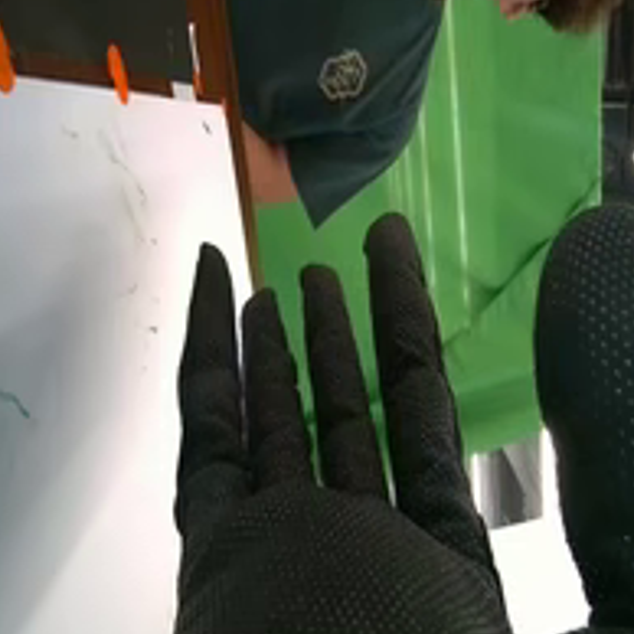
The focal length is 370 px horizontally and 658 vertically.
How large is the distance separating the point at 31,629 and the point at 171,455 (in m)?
0.105

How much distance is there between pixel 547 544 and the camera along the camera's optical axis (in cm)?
312.9

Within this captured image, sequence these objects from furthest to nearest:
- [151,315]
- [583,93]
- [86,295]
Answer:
[583,93] > [151,315] > [86,295]

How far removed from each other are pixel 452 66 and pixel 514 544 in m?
2.826

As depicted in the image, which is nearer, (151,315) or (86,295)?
(86,295)

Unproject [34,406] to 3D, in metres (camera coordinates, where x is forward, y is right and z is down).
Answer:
(0.150, -0.115, 0.021)

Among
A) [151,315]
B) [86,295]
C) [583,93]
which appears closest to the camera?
[86,295]

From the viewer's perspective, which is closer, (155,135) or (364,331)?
(155,135)

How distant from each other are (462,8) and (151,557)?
141.4 centimetres

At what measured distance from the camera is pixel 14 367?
0.144 meters

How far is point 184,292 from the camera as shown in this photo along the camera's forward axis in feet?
0.920

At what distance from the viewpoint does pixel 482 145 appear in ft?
4.368

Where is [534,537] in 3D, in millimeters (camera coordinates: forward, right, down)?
(3219, 1915, 1094)

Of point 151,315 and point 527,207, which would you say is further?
point 527,207

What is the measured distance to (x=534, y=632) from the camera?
2.700m

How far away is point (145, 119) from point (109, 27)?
0.037m

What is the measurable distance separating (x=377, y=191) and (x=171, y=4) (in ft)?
3.738

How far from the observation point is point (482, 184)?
134.8cm

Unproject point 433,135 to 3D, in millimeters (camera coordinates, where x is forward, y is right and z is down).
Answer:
(1339, 424, -373)

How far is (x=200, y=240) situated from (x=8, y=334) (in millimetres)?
179

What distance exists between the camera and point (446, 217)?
137.1 cm

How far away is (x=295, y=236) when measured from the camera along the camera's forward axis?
1.432 meters

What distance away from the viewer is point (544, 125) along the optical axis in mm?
1302
